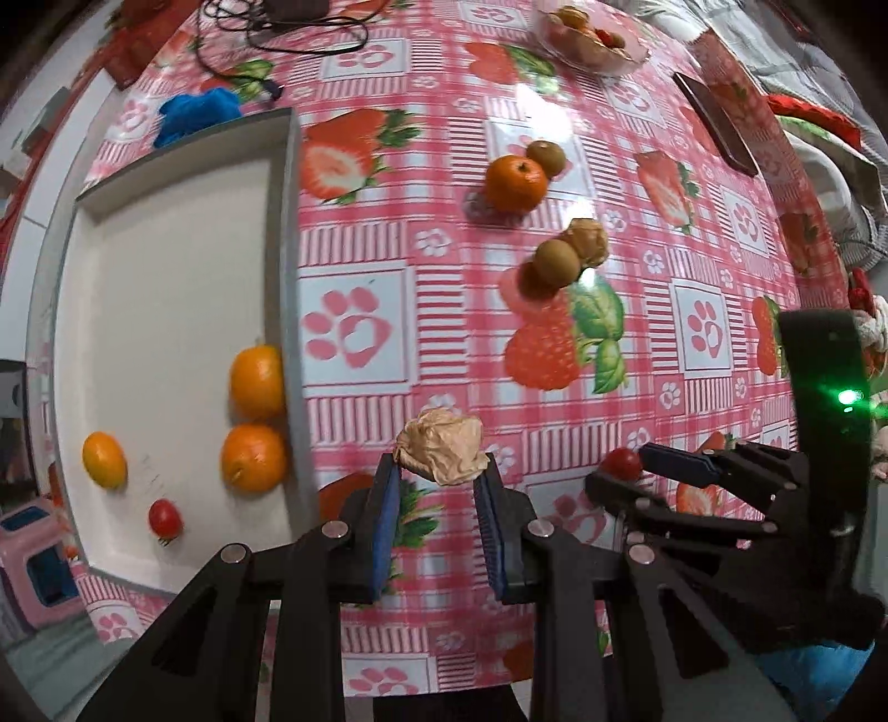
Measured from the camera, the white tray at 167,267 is 0.17 meters away.
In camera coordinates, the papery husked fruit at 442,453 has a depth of 0.11 meters.
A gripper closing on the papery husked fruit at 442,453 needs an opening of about 0.03 meters.
